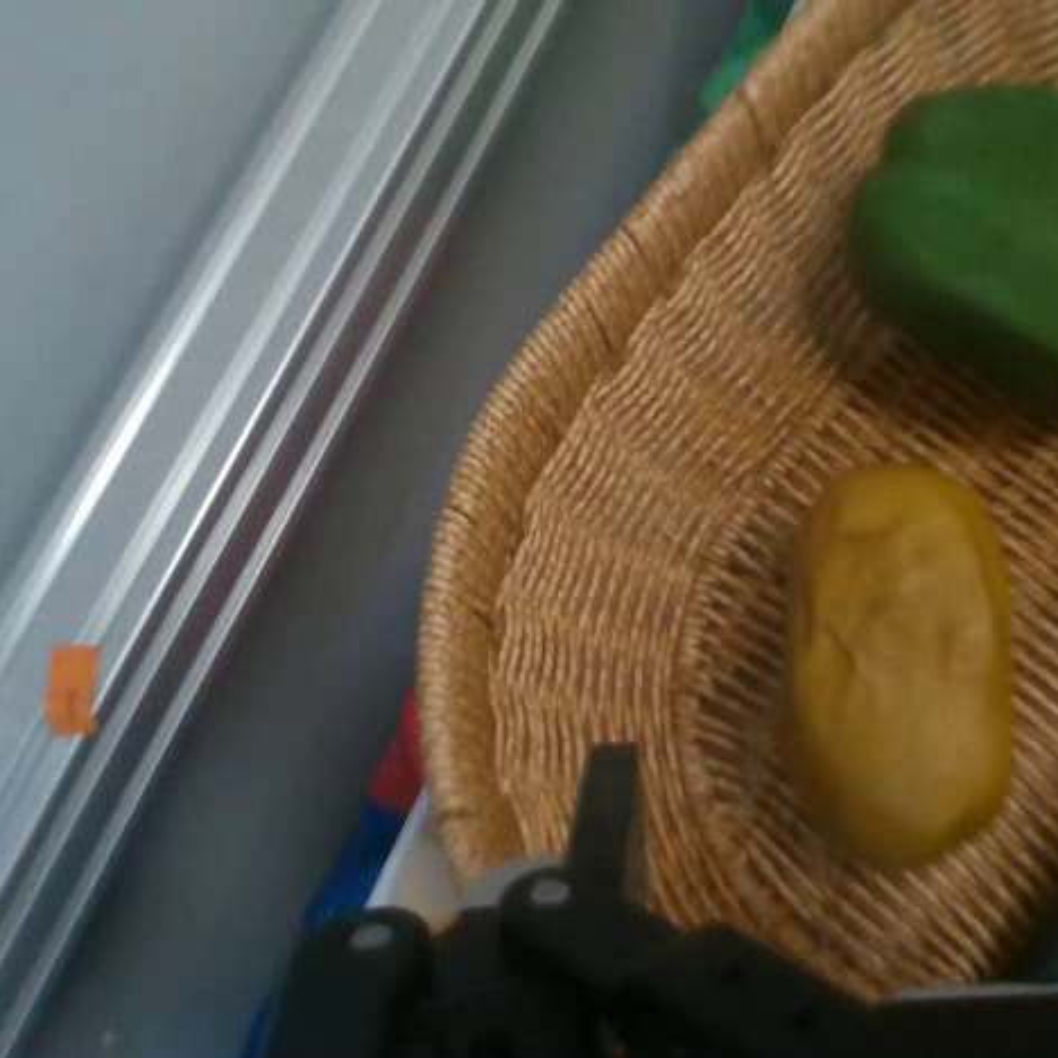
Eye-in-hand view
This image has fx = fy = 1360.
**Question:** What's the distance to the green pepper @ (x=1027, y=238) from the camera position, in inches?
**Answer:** ~12.9 in

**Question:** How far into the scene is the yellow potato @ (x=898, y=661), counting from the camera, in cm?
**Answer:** ~31.6 cm

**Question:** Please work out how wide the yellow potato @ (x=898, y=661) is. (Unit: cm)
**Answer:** ~5.2 cm

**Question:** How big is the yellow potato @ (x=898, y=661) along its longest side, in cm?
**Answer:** ~9.6 cm

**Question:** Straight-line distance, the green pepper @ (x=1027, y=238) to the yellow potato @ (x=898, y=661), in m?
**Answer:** ~0.105 m

